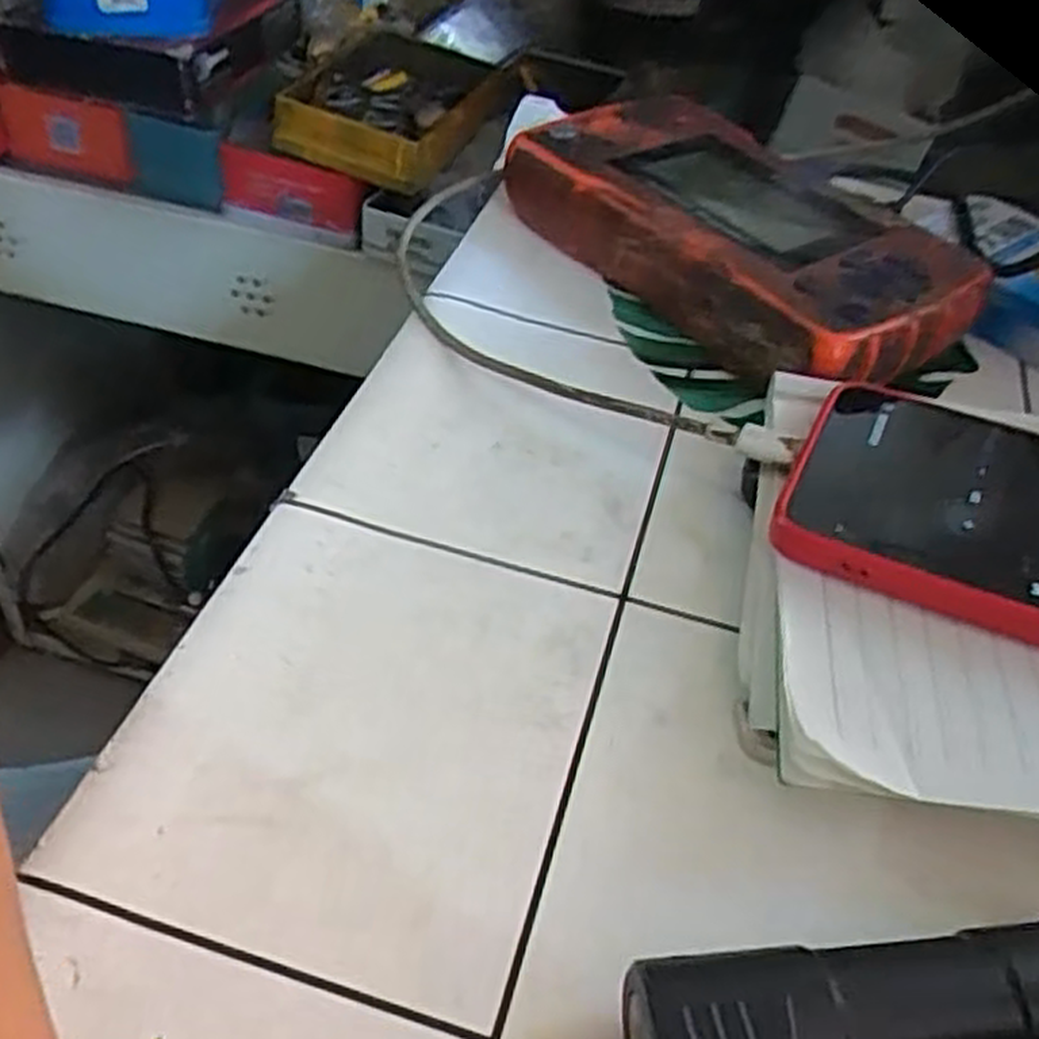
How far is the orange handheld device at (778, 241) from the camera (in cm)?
38.6
